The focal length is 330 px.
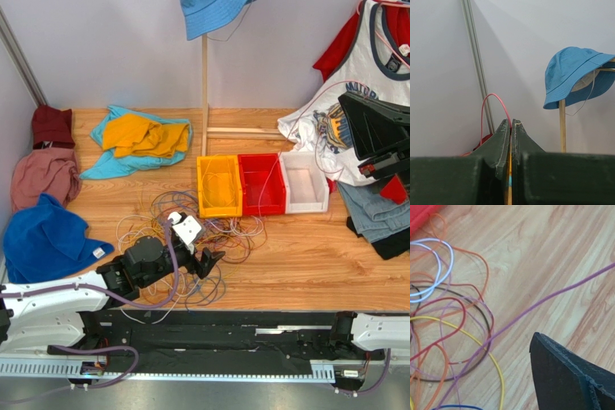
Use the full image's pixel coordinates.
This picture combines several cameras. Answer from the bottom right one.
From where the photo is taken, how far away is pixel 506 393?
295 mm

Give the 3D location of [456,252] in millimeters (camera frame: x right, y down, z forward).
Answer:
(-64, -62, 362)

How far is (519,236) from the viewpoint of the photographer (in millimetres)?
389

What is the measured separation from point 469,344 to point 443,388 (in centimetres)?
4.9

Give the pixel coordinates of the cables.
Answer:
(430,321)

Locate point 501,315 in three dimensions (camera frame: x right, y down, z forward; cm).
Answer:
(-1.3, 0.9, 33.2)

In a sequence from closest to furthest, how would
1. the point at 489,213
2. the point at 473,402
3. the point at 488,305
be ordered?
the point at 473,402 < the point at 488,305 < the point at 489,213

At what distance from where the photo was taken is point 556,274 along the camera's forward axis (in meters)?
0.37

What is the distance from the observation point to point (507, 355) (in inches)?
12.31

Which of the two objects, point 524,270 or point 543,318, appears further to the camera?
point 524,270

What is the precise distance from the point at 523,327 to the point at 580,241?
0.14 metres

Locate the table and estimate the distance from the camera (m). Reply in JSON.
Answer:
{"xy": [596, 216], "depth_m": 0.429}

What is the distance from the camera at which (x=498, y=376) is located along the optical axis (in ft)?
0.99

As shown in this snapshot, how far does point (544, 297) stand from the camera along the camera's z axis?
35.4cm

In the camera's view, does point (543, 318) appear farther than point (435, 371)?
Yes

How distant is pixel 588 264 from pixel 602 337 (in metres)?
0.09

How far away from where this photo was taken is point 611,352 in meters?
0.34

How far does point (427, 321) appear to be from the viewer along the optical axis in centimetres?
31.1

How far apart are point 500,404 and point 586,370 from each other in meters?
0.20
